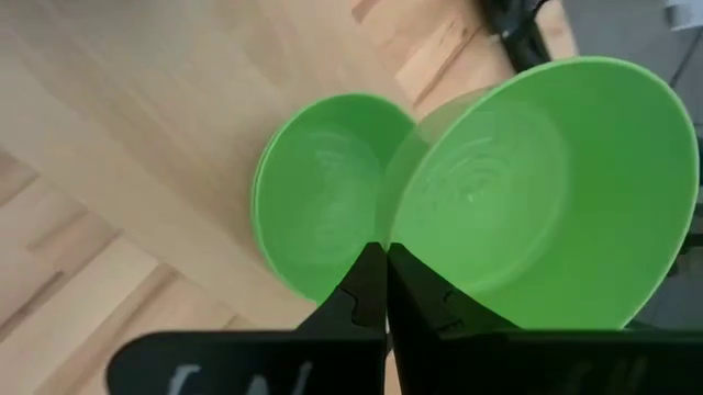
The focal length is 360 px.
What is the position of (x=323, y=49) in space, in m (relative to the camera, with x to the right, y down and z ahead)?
(-0.020, -0.099, 0.233)

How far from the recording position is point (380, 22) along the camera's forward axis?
16.81 inches

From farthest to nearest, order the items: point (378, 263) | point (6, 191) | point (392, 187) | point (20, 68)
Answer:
point (6, 191) → point (20, 68) → point (392, 187) → point (378, 263)

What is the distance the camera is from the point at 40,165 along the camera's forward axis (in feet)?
0.533

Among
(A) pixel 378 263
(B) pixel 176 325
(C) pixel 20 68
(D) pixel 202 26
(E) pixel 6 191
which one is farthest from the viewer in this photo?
(B) pixel 176 325

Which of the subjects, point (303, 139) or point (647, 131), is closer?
point (647, 131)

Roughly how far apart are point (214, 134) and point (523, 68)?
1.782 ft

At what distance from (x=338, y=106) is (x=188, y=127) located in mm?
84

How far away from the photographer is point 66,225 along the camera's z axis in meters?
0.283

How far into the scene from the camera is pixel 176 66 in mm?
188

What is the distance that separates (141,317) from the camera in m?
0.320

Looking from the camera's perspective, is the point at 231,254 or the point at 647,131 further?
the point at 231,254

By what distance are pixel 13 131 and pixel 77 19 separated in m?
0.059

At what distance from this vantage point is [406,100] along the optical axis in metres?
0.275

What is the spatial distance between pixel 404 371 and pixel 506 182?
0.112m

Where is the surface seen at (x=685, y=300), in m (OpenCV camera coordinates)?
(1.038, 0.311, 1.103)

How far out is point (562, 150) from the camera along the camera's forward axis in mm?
162

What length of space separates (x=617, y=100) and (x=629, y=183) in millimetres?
41

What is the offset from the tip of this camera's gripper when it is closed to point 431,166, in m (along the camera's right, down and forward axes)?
(0.021, -0.033, 0.033)

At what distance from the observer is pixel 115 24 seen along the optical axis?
0.172 meters

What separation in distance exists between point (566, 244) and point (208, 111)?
19.8 cm

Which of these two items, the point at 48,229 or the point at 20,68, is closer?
the point at 20,68

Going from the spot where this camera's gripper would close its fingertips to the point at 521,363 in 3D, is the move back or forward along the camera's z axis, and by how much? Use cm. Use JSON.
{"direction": "back", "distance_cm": 7.3}

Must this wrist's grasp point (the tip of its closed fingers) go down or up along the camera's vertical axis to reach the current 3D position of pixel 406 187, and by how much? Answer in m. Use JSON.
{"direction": "up", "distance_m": 0.023}

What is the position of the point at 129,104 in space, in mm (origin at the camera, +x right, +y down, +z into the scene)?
(-114, -49, 178)

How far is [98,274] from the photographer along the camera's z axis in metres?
0.299

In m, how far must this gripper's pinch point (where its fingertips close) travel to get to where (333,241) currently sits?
0.127
